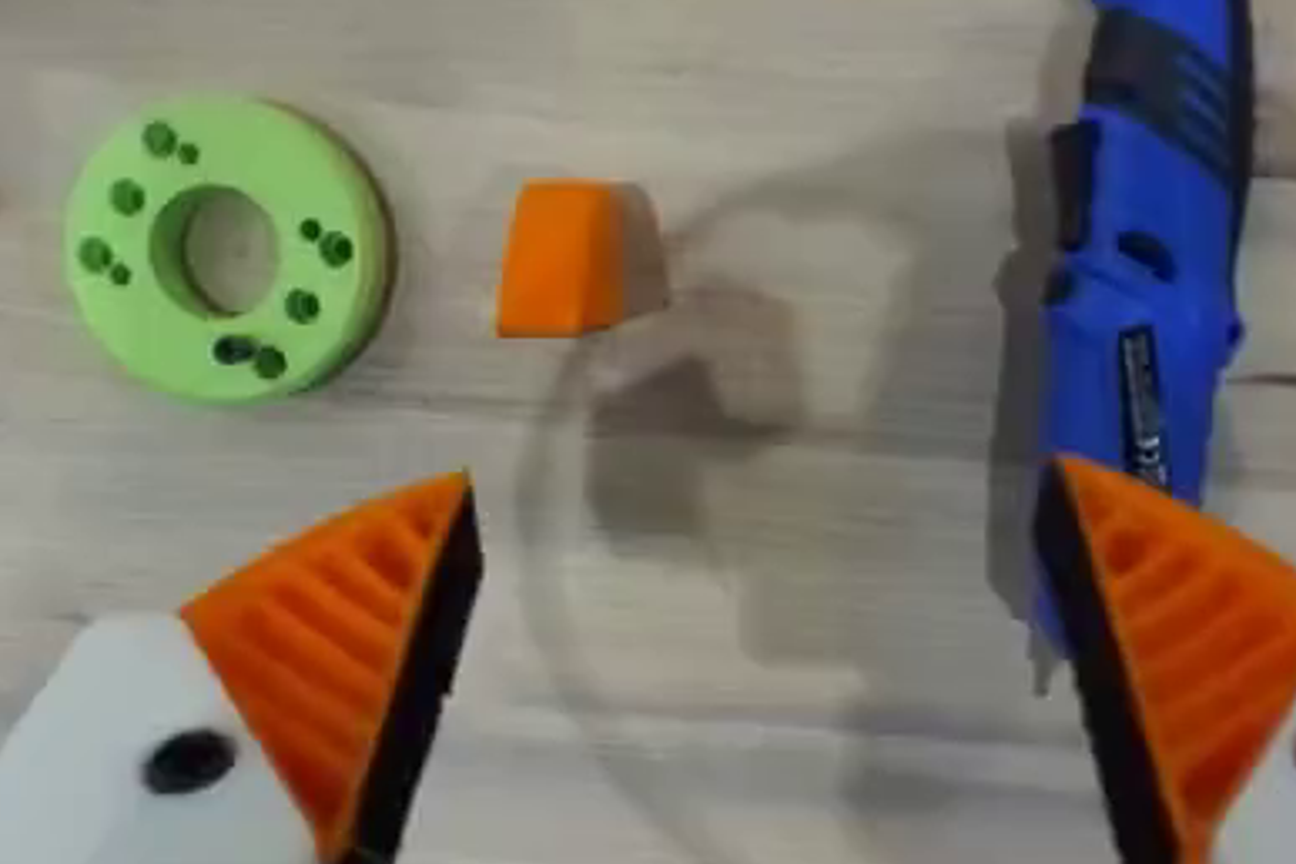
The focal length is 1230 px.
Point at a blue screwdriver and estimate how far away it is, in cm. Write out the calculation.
Pixel: (1157, 293)
Edge pixels: (1052, 202), (1242, 214)
Size in the image = √((1242 - 1052)² + (214 - 202)²) = 190 px
Physical size ≈ 5.0 cm
Distance = focal length · physical size / size in the image = 1230 · 5.0 / 190 = 32.4 cm
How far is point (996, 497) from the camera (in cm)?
37.3
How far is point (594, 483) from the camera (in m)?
0.38
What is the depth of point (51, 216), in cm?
36.7
